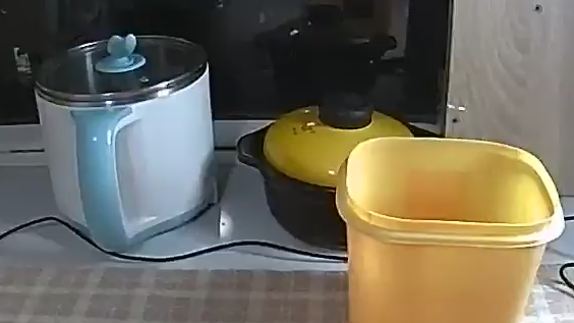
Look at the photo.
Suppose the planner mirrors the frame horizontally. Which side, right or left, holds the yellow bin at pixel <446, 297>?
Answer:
Left.
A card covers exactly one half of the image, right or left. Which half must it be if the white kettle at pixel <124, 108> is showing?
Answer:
Right.
